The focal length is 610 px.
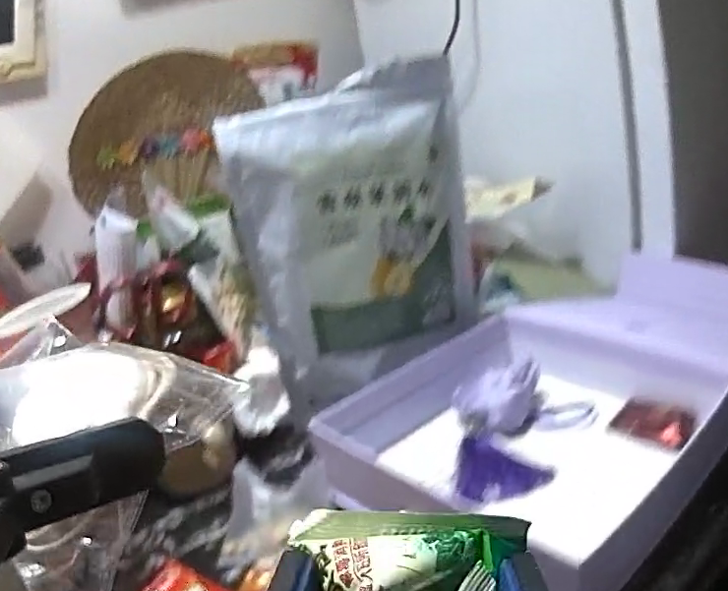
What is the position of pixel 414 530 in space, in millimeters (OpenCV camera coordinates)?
(10, 47, 114)

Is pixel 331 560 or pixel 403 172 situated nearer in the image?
pixel 331 560

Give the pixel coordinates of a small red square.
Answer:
[652, 419]

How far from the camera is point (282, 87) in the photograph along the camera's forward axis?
0.838 metres

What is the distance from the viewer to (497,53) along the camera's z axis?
0.721 m

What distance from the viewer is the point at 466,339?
503 mm

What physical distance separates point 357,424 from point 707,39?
610 mm

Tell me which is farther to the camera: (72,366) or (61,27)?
(61,27)

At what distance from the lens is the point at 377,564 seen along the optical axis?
0.109 meters

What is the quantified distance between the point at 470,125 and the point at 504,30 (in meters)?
0.147

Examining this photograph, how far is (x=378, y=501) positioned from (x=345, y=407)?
0.080 meters

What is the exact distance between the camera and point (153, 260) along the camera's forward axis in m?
0.586

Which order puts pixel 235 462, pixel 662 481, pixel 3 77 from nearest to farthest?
pixel 662 481 < pixel 235 462 < pixel 3 77

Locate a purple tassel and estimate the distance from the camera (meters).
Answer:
(501,464), 0.403 meters

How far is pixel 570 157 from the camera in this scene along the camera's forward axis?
0.690 meters

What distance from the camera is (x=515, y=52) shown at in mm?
699

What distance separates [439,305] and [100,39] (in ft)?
2.093

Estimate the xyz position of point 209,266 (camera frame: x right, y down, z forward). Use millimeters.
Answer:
(-154, -31, 592)

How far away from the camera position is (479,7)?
0.715m

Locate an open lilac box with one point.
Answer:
(629, 553)
